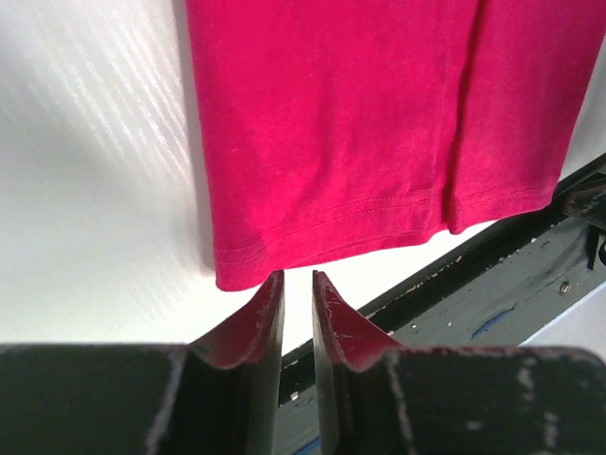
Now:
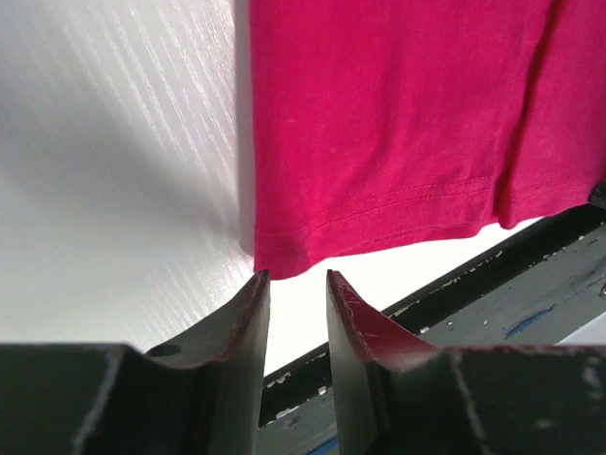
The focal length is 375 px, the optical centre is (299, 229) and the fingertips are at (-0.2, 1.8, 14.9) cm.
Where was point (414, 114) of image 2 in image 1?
[351, 137]
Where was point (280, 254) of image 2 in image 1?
[237, 267]
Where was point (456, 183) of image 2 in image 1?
[398, 196]
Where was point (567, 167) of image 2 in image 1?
[508, 175]
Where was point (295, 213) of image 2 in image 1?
[249, 230]
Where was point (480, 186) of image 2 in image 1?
[421, 197]
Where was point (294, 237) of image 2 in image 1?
[249, 251]
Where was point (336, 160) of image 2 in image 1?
[282, 181]
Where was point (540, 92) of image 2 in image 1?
[471, 110]
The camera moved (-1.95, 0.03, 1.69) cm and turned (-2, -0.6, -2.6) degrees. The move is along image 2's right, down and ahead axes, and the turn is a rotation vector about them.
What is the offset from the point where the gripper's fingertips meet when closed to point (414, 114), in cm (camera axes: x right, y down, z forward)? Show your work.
Match in image 1: (351, 137)
Lens distortion: small
Without the rotation = (351, 137) rotated by (2, 0.6, 2.6) degrees = (360, 125)
Shift in x = 360 - 414 = -54 px
Pixels from centre = 360 - 299 = 61 px
Depth = (focal length * move right - pixels from centre * move ahead) / shift = (375 * (-1.95) - 61 * 1.69) / (-54) = (-731.25 - 103.09) / (-54) = -834.34 / (-54) = 15.5 cm
Right of the camera = (x - centre x) * depth / focal length = (414 - 299) * 15.5 / 375 = 4.8 cm
Down from the camera = (y - centre y) * depth / focal length = (114 - 229) * 15.5 / 375 = -4.8 cm
Offset = (right, down, depth) - fingertips = (4.8, -4.8, 15.5) - (-0.2, 1.8, 14.9) = (5.0, -6.6, 0.6) cm
Between the fingers? no
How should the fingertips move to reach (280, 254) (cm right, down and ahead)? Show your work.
Match in image 1: (237, 267)
Lens distortion: small
Without the rotation = (237, 267) rotated by (2, 0.6, 2.6) degrees = (240, 251)
Shift in x = 240 - 280 = -40 px
Pixels from centre = 240 - 299 = -59 px
Depth = (focal length * move right - pixels from centre * move ahead) / shift = (375 * (-1.95) - (-59) * 1.69) / (-40) = (-731.25 - (-99.71)) / (-40) = -631.54 / (-40) = 15.8 cm
Right of the camera = (x - centre x) * depth / focal length = (280 - 299) * 15.8 / 375 = -0.8 cm
Down from the camera = (y - centre y) * depth / focal length = (254 - 229) * 15.8 / 375 = 1.1 cm
Offset = (right, down, depth) - fingertips = (-0.8, 1.1, 15.8) - (-0.2, 1.8, 14.9) = (-0.6, -0.7, 0.9) cm
Between the fingers? maybe
